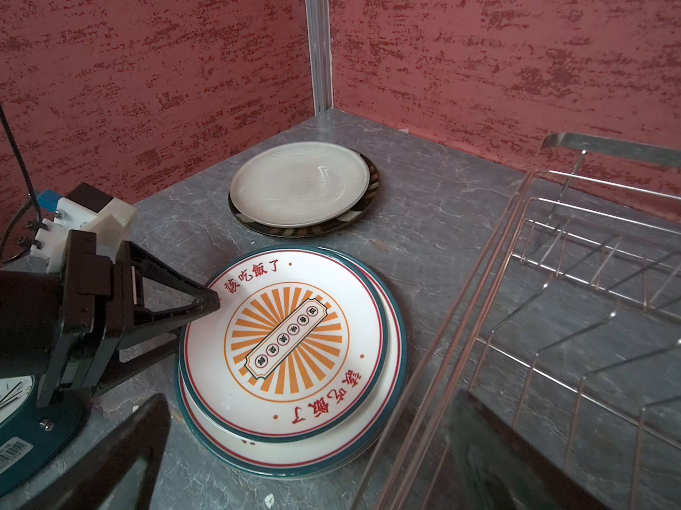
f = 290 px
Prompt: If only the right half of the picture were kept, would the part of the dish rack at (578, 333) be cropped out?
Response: no

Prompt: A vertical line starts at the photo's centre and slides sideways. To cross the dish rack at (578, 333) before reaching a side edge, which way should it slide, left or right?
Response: right

